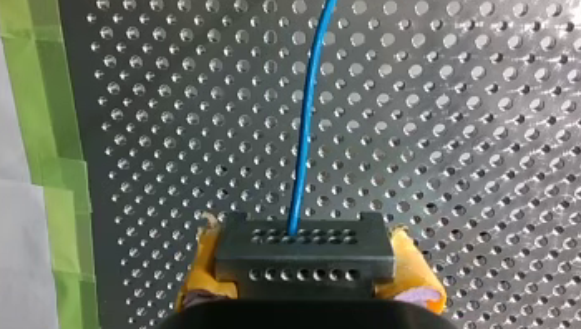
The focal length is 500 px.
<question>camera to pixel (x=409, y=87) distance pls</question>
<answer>34.3 centimeters</answer>
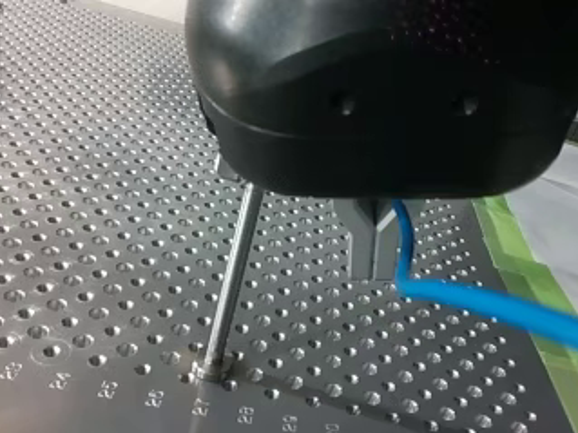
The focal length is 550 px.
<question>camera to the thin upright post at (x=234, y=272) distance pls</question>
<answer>23.5 centimeters</answer>
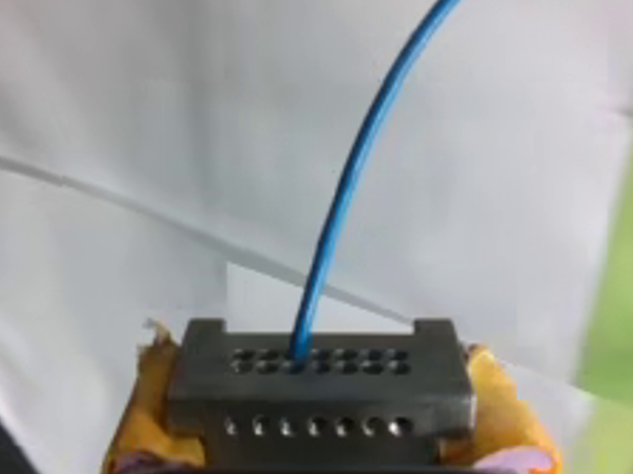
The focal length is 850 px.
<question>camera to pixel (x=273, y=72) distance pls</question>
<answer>38.7 centimeters</answer>
